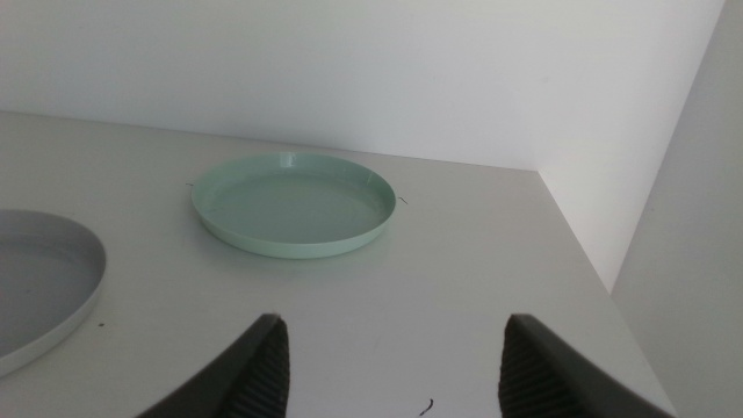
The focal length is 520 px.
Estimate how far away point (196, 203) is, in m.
0.456
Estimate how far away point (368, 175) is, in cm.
53.3
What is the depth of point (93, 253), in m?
0.381
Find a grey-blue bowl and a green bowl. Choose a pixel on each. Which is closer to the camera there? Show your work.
Grey-blue bowl: at (35, 292), depth ≈ 35.4 cm
Green bowl: at (296, 207), depth ≈ 49.5 cm
Compare the depths: 35.4 < 49.5
Answer: grey-blue bowl
